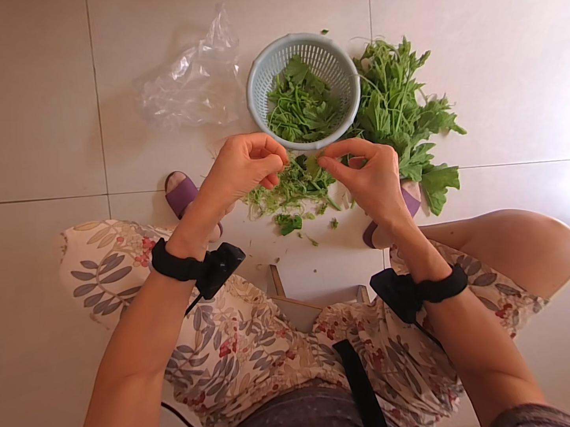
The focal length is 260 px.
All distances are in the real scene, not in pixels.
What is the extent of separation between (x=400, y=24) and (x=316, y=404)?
997 mm

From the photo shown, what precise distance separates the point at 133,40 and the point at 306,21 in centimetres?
52.2

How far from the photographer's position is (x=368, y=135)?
68.8 centimetres

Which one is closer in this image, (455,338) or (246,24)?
(455,338)

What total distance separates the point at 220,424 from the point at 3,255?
1636 millimetres

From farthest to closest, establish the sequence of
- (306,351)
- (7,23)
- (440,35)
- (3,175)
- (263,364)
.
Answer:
(3,175) > (7,23) > (440,35) > (306,351) > (263,364)

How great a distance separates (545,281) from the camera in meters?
0.299

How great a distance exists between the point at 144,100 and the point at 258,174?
539 mm

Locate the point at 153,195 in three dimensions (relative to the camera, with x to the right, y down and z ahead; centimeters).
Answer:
(-39.2, -5.5, 76.6)

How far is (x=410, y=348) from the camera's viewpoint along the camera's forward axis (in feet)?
1.246

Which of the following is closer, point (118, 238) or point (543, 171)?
point (118, 238)

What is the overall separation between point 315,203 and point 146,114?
506mm

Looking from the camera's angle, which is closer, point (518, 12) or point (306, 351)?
point (306, 351)

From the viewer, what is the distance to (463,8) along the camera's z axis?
0.793 meters

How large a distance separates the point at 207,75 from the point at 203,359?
654mm

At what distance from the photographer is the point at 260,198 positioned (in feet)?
2.513

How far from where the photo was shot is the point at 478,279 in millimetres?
332

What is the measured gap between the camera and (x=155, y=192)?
2.517 feet

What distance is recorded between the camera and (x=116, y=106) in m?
0.758

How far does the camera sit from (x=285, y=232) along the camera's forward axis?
2.516 ft

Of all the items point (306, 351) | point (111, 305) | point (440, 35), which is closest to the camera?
point (111, 305)

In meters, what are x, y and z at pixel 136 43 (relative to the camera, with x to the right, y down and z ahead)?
(-0.447, -0.510, 0.770)

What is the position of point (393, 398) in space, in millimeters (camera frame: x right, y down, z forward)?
(165, 281, 390)
